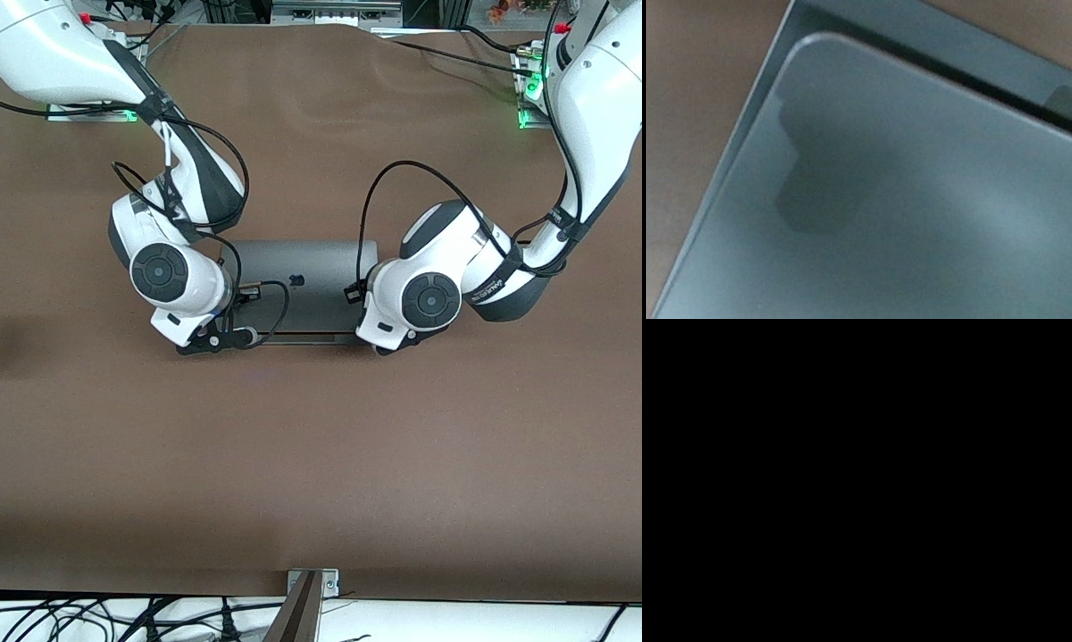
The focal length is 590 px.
how far away is the spot at pixel 666,161 from the camera in this shot
Report lengths in cm.
20.3 centimetres
Would the spot at pixel 1010,234 be farther from the viewpoint than the spot at pixel 958,47? (yes/no)
yes
Say the depth of the lid seen at 966,245. Report lengths in cm.
22.6 centimetres
